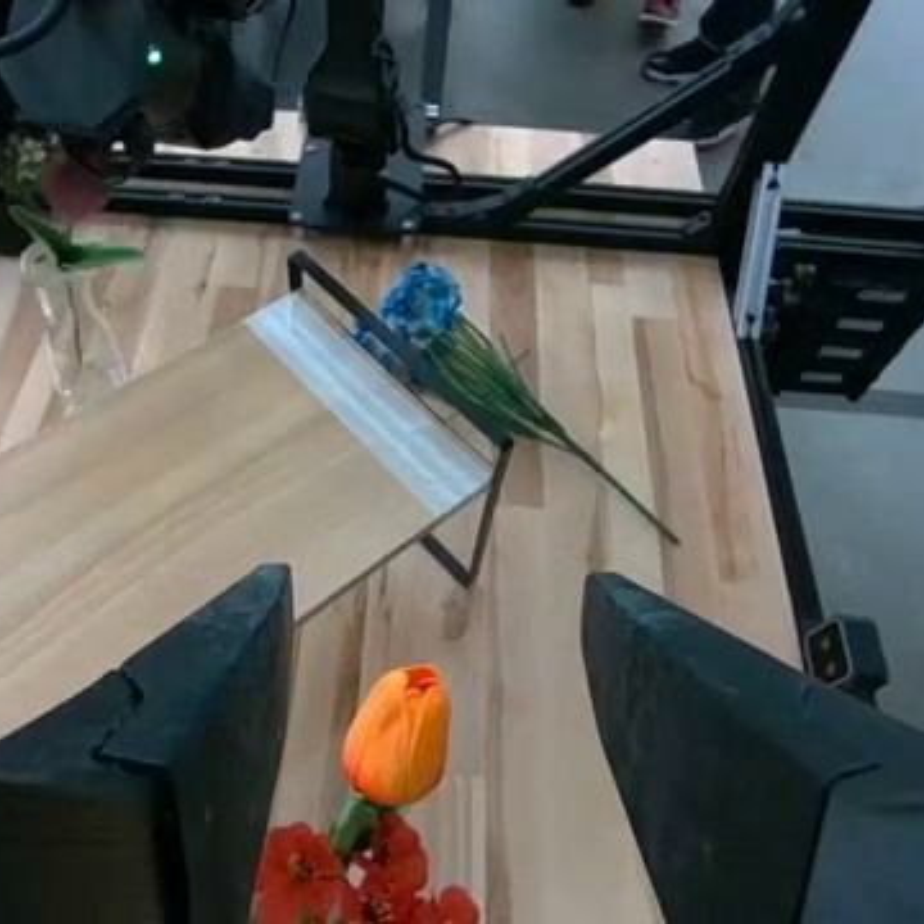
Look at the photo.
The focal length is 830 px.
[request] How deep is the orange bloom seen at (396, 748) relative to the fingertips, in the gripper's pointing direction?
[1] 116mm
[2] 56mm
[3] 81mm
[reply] 1
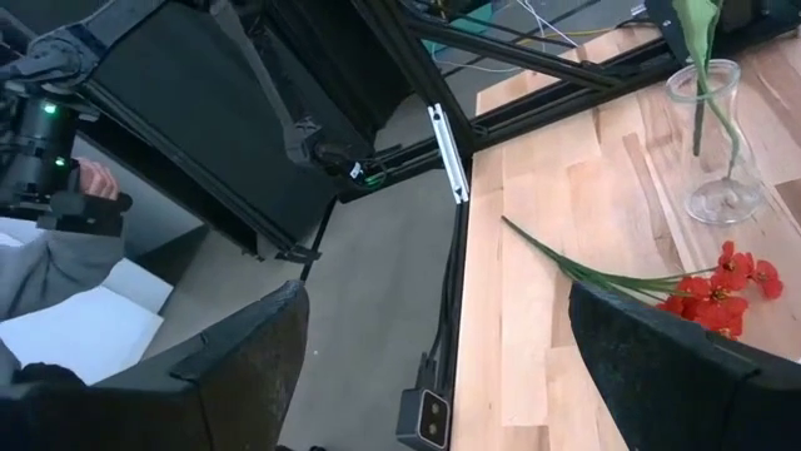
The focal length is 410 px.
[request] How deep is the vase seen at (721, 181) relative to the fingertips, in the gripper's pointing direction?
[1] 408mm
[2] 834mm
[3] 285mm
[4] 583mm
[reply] 3
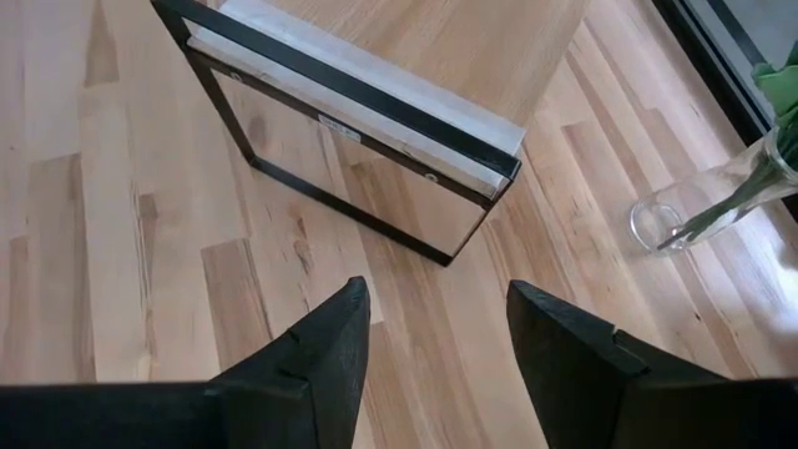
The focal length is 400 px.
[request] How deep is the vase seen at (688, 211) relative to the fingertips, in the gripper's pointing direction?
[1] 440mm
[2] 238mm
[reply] 2
